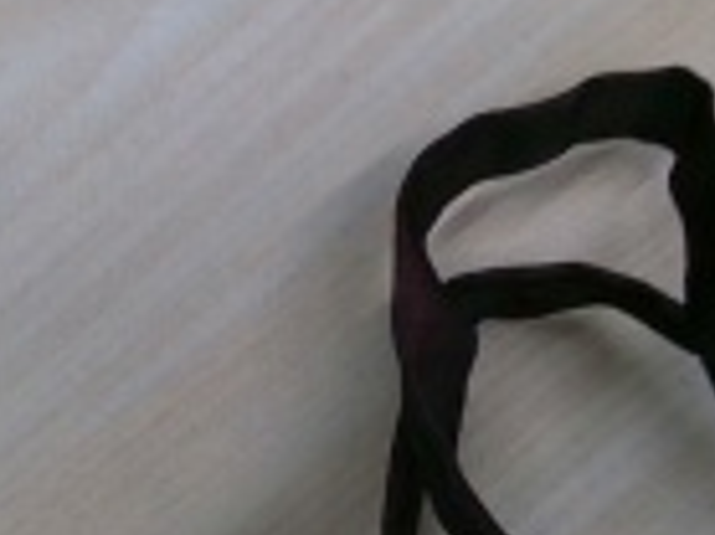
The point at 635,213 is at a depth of 167 mm.
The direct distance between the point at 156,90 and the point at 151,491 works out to 58 mm.
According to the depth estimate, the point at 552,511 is 154 mm from the camera.
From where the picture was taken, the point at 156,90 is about 164 mm away.
